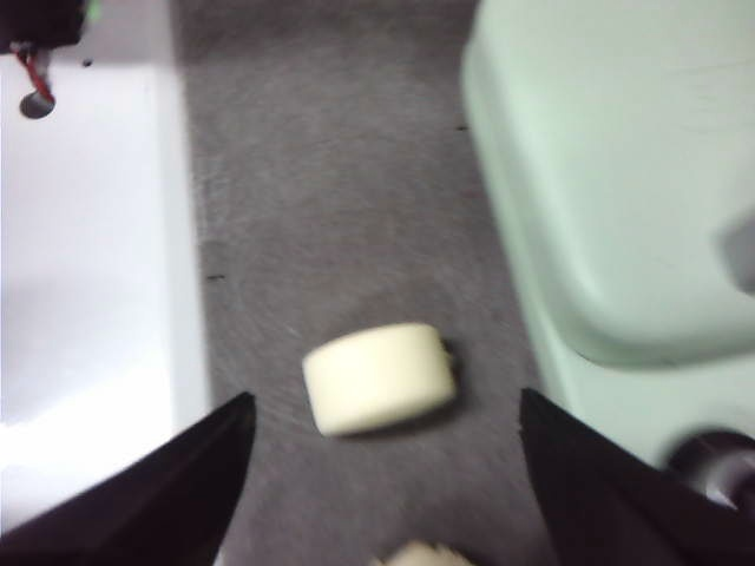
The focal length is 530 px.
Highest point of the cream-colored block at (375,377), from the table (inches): 1.5
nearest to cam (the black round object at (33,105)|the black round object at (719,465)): black round object at (719,465)
